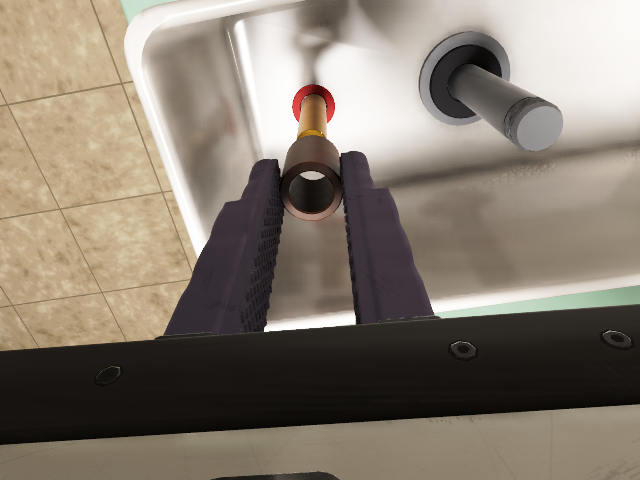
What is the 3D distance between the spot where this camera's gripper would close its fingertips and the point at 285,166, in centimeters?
1.4

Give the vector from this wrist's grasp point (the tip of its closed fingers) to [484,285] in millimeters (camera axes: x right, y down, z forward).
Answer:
(89, 51, 25)

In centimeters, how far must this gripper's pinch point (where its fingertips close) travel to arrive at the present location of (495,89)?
12.1

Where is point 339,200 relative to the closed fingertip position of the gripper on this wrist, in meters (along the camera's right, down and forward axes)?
(0.012, 0.010, -0.011)

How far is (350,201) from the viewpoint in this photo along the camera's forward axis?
0.153 metres

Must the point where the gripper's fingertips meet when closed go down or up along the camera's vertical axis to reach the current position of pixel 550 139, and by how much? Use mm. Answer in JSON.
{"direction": "up", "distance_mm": 20}

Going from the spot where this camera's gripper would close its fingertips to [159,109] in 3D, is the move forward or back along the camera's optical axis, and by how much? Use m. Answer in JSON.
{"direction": "back", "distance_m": 0.026}

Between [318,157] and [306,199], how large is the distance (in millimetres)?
25

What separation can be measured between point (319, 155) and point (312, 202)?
23mm

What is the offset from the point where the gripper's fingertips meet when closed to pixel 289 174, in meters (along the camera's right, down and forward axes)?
(-0.009, 0.000, -0.016)

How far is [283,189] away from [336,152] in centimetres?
4.0

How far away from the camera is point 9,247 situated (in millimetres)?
1357

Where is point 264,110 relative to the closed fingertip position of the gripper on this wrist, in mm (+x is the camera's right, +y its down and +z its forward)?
(-38, -70, 131)

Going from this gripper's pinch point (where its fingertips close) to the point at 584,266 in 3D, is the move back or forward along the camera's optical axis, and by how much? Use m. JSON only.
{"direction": "forward", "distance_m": 0.025}

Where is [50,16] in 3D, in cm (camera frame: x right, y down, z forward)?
(-63.2, -52.4, 105.0)

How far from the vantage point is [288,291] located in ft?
0.847

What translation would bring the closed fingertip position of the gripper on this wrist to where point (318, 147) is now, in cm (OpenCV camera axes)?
(0.3, -1.5, -0.1)

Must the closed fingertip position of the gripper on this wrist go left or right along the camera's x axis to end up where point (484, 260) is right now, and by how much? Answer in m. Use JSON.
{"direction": "right", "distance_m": 0.096}

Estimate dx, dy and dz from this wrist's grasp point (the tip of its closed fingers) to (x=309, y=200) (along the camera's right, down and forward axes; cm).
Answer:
(-0.1, 0.9, 0.4)

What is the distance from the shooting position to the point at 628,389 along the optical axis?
0.063 m
